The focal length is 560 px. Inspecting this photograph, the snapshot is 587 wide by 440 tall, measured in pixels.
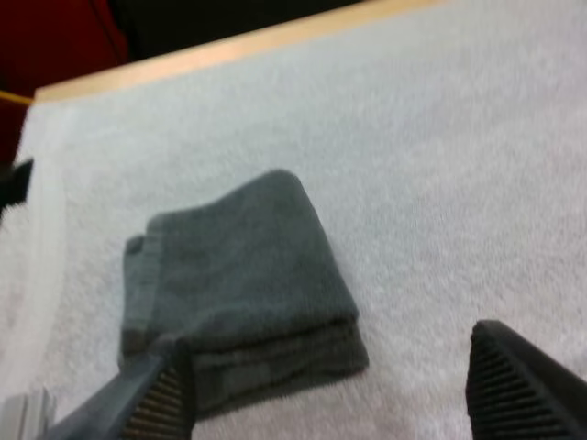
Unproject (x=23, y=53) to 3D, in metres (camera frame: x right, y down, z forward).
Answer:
(-0.582, -0.362, 1.154)

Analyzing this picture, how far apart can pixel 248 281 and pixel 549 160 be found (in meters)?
0.26

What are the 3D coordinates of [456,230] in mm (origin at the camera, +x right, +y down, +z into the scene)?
(108, 1, 406)

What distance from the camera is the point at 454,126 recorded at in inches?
19.34

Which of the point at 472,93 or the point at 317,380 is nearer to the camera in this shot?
the point at 317,380

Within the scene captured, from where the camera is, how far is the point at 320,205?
44.8 cm

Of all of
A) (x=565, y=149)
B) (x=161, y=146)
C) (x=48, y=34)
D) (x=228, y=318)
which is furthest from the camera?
(x=48, y=34)

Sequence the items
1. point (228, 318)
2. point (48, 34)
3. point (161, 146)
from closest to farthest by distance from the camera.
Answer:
point (228, 318) → point (161, 146) → point (48, 34)

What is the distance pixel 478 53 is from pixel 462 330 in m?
0.33

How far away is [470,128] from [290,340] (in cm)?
26.9

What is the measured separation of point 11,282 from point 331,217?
0.844 ft

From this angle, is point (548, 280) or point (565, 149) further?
point (565, 149)

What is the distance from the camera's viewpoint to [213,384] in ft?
1.04

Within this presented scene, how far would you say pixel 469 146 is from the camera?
1.541 feet

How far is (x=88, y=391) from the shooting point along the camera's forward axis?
36.1 cm

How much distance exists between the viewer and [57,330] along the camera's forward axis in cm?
40.2

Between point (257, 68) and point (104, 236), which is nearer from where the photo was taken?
point (104, 236)

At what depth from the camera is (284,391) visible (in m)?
0.34

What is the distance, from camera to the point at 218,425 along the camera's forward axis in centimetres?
33.0

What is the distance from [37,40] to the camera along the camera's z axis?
3.738 ft

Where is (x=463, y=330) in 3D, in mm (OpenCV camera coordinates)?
(97, 63, 348)

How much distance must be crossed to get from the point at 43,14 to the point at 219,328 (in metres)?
1.03

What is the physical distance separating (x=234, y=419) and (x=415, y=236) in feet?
0.59
